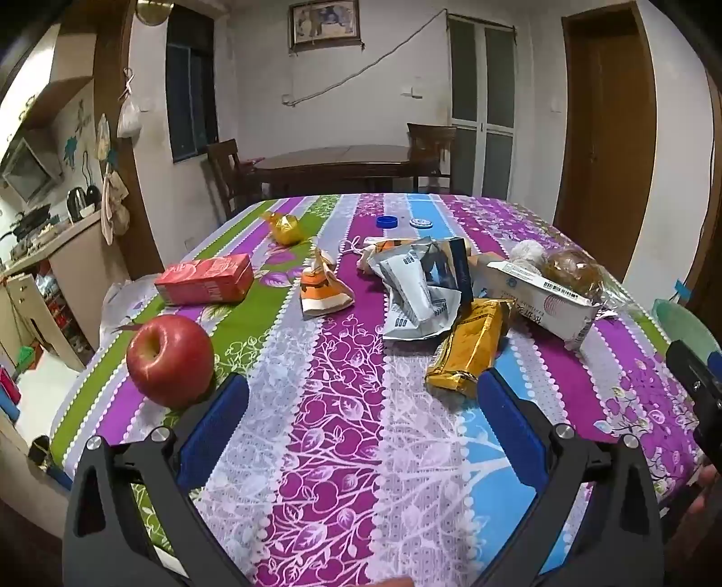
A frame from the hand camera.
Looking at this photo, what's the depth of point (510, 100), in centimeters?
177.8

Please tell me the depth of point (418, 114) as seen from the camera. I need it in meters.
1.925

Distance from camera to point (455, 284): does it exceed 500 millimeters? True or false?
False.

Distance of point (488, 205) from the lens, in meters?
0.632

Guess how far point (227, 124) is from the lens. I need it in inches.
74.5

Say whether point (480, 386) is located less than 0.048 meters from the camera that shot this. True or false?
False.

